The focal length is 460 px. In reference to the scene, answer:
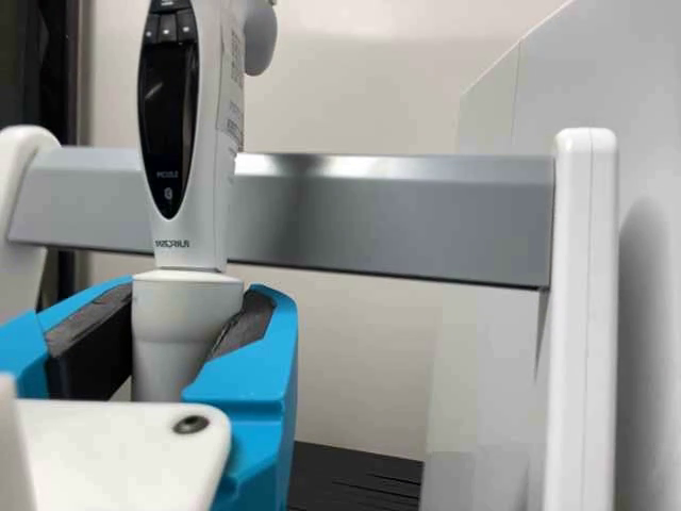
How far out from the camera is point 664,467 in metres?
0.16

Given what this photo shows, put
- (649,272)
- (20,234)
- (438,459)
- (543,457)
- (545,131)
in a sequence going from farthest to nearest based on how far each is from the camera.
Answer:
(438,459) → (545,131) → (20,234) → (649,272) → (543,457)

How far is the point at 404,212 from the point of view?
0.18 meters

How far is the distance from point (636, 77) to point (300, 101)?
2.649 ft

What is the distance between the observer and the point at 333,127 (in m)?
0.92

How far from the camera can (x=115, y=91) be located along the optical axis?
1.03 metres

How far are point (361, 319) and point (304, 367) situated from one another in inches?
6.32

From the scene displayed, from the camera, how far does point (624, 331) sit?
186 mm

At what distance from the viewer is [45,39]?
3.389 feet

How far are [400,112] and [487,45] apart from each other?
0.19 m

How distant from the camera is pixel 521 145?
295 millimetres

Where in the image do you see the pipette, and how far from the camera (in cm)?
(183, 160), 10.9 cm

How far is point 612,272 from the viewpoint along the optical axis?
0.16 metres

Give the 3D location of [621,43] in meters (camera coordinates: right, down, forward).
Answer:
(0.119, -0.090, 0.199)

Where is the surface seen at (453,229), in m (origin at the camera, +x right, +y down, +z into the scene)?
(0.044, -0.010, 0.179)

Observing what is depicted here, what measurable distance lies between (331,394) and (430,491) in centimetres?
49.7

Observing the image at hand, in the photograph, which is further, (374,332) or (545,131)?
(374,332)

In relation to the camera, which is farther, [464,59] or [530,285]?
[464,59]
